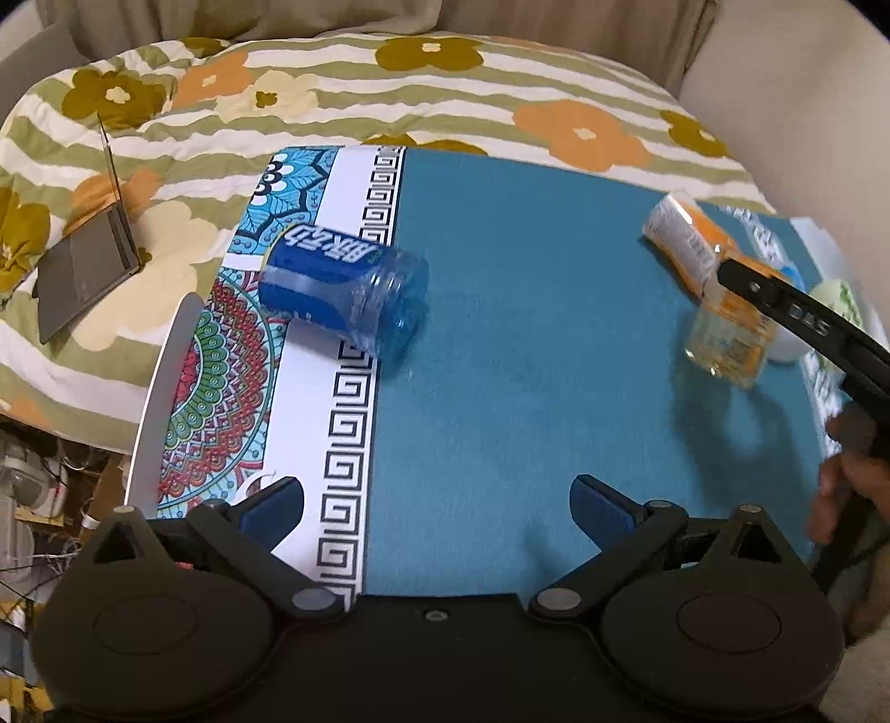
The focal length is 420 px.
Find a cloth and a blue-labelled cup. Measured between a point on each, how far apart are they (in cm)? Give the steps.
Cloth: at (529, 334), depth ≈ 27.5 cm
Blue-labelled cup: at (342, 287), depth ≈ 20.9 cm
Offset in the image plane ≈ 11.3 cm
Depth offset = 27.5 - 20.9 = 6.6 cm
Straight-line distance = sqrt(offset in the image plane^2 + depth offset^2) = sqrt(11.3^2 + 6.6^2) = 13.1 cm
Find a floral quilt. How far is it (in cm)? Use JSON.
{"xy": [390, 84], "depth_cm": 73.4}
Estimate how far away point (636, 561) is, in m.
0.070
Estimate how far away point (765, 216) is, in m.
0.393
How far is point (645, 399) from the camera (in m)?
0.262
